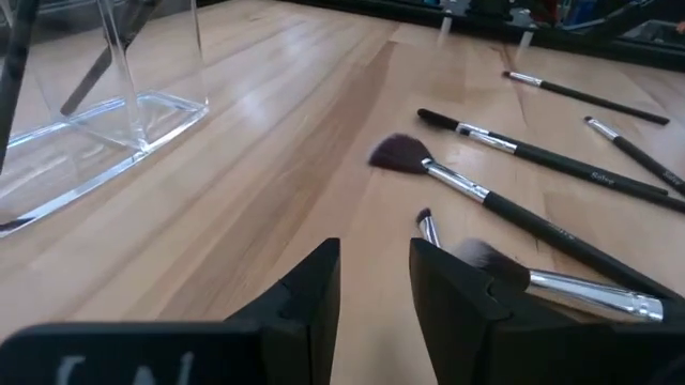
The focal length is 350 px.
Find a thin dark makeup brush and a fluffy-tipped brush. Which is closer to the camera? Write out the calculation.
Thin dark makeup brush: at (400, 154), depth ≈ 19.9 cm
Fluffy-tipped brush: at (612, 303), depth ≈ 12.4 cm
Depths: 12.4 < 19.9
Closer to the camera: fluffy-tipped brush
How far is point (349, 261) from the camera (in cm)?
13.8
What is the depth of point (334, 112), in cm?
24.1
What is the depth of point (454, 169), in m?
0.199
